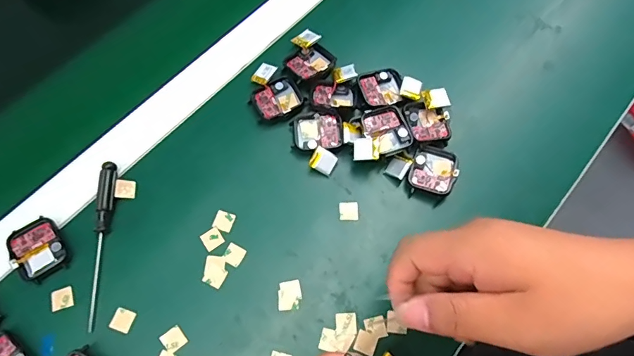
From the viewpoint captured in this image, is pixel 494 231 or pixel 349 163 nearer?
pixel 494 231

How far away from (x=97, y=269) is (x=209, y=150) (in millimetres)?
131

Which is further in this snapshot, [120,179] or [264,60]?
[264,60]

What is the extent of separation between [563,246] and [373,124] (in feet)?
0.586

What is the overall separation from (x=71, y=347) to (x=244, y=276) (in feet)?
0.433

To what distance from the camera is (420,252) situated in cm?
24.5

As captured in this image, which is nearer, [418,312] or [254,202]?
[418,312]

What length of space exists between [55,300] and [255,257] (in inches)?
6.08

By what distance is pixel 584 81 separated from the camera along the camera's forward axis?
16.21 inches

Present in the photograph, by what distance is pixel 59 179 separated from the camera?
0.365 metres

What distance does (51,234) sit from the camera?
1.108ft

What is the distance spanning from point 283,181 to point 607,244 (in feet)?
0.761

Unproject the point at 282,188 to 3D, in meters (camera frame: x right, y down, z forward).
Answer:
(-0.030, 0.009, 0.360)

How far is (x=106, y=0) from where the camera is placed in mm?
978

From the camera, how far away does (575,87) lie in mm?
407

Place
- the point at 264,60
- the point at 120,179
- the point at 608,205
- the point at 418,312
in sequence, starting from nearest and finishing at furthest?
the point at 418,312 → the point at 120,179 → the point at 264,60 → the point at 608,205

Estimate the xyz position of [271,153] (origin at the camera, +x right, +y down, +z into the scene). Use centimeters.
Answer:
(-4.0, -2.2, 37.0)

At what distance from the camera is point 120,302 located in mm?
325

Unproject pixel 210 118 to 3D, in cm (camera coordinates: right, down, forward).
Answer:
(-9.7, -5.4, 38.5)

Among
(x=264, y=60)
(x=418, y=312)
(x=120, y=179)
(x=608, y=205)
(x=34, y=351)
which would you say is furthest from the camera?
(x=608, y=205)

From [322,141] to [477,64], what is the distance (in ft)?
0.646

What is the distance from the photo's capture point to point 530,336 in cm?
21.4

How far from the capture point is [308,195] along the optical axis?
1.178 feet
